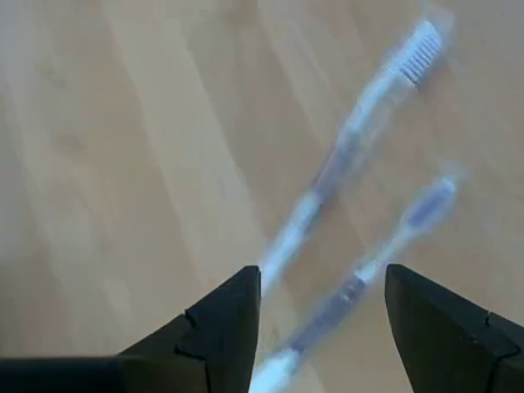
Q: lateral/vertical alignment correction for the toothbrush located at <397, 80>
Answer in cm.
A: 4.9 right, 5.3 up
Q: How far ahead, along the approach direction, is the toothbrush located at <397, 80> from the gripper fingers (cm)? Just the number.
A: 11.7
